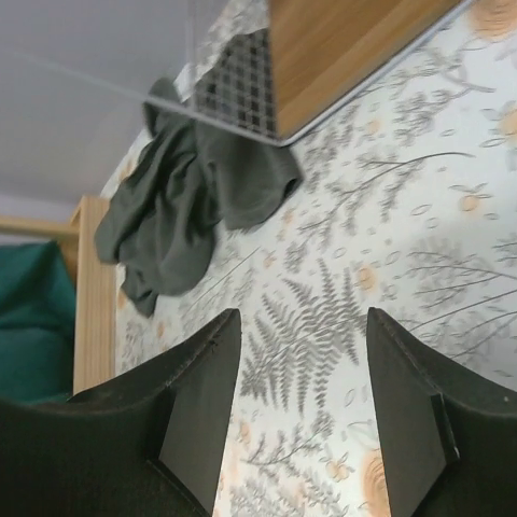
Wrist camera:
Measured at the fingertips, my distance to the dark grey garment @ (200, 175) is 27.8 cm.
